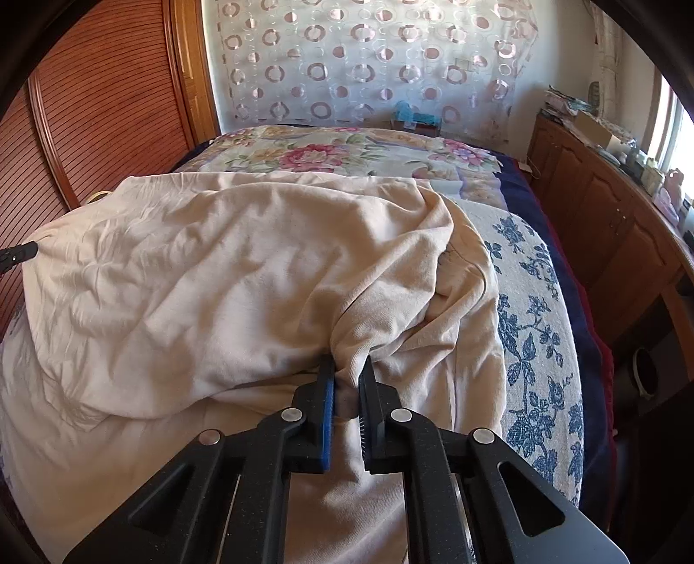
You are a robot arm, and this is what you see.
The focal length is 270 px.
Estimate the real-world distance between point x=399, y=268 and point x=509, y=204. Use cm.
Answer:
approx 81.1 cm
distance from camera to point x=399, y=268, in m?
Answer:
About 0.131 m from the camera.
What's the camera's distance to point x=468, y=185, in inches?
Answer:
Roughly 30.2 in.
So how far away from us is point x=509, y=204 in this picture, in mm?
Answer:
Roughly 709 mm.
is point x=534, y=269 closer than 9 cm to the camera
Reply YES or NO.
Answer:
NO.
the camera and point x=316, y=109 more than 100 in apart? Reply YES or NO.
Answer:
NO.
